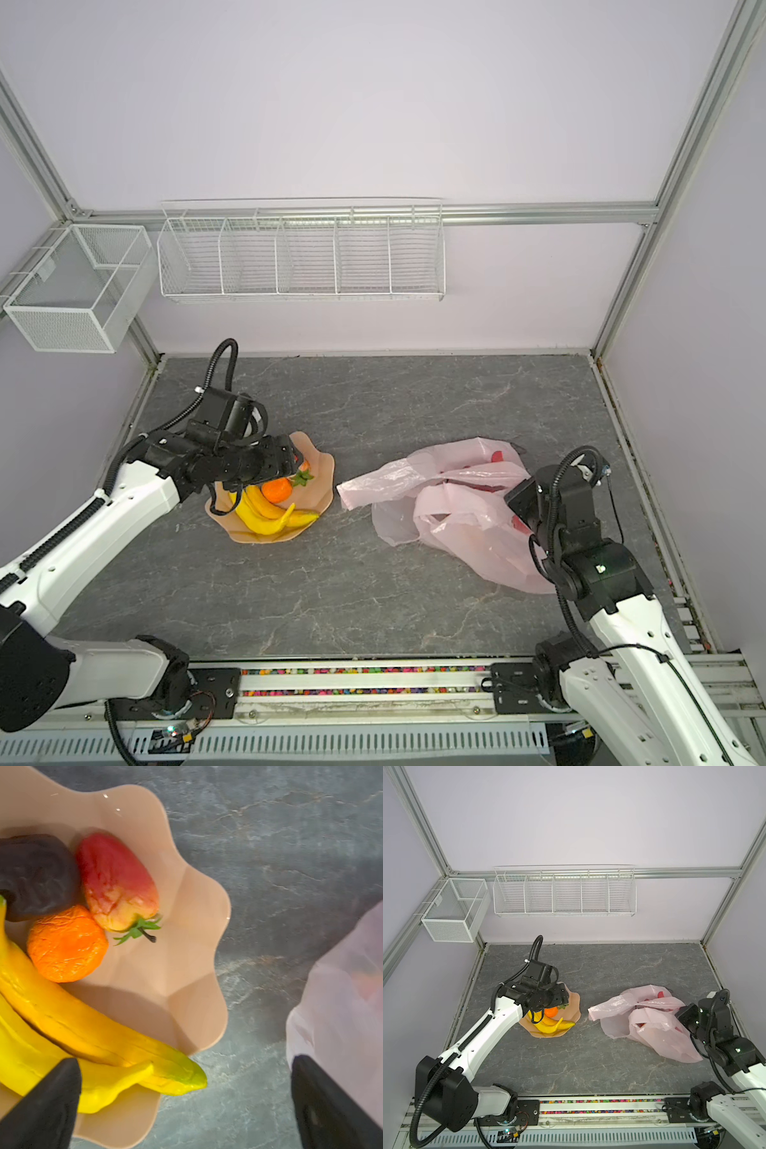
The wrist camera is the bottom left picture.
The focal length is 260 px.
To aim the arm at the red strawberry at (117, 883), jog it 44 millimetres to the left and 25 millimetres up.
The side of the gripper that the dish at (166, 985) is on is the left.
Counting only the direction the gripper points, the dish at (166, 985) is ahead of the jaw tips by 138 millimetres.
